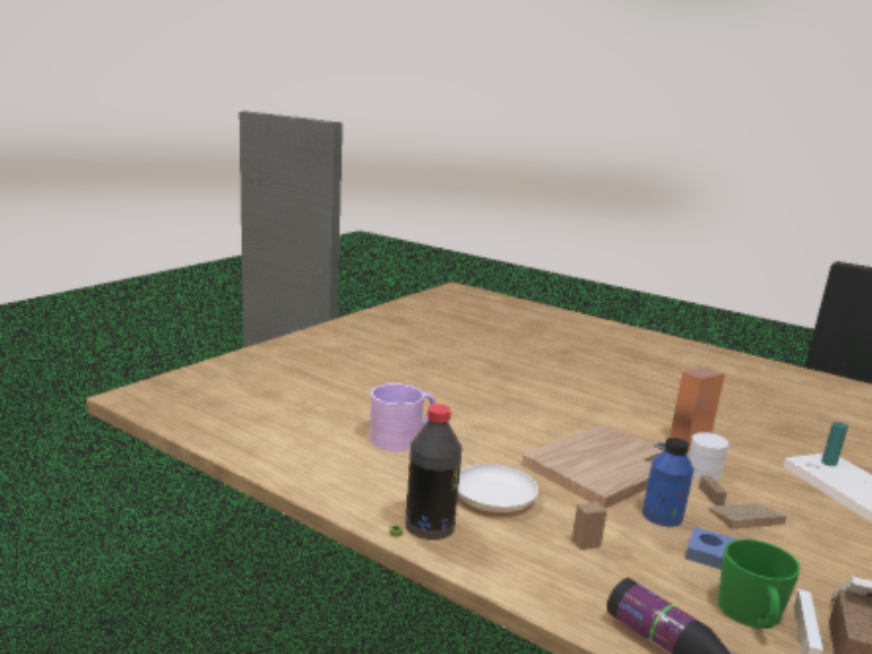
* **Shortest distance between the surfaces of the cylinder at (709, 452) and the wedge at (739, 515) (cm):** 6.6
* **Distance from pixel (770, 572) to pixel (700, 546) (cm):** 9.7
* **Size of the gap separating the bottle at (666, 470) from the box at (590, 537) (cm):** 10.5
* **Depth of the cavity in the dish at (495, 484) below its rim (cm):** 1.9
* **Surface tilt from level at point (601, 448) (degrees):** 0
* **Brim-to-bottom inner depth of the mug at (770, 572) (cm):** 6.5
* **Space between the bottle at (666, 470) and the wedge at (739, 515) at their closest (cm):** 5.1
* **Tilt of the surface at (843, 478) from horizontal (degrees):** 0
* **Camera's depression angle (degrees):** 18
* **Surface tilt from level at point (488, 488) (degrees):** 2
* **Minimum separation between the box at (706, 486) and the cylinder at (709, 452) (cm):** 1.8
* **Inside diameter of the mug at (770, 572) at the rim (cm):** 7.6
